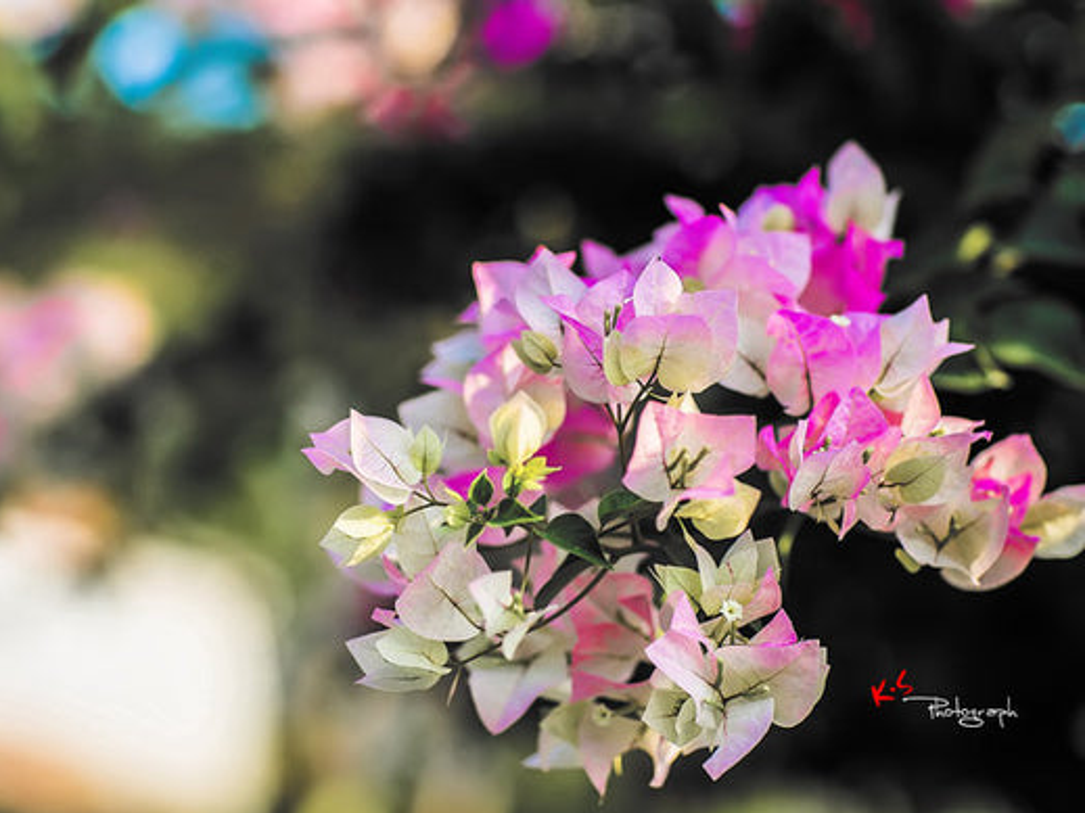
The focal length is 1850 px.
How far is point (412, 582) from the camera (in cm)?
53.3
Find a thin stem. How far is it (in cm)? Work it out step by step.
Position in the image: (542, 621)
Endpoints: (458, 667), (609, 569)
Size in the image = sqrt((609 - 458)^2 + (667 - 569)^2) = 180 px
Actual size ≈ 5.3 cm
Depth = focal length * actual size / size in the image = 1850 * 5.3 / 180 = 54.5 cm
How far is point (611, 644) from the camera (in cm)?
56.6
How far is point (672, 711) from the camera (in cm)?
52.7
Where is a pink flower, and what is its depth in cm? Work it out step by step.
Position in the image: (734, 692)
Endpoints: (651, 701), (824, 678)
Size in the image = sqrt((824 - 651)^2 + (701 - 678)^2) = 175 px
Actual size ≈ 4.8 cm
Depth = focal length * actual size / size in the image = 1850 * 4.8 / 175 = 50.7 cm
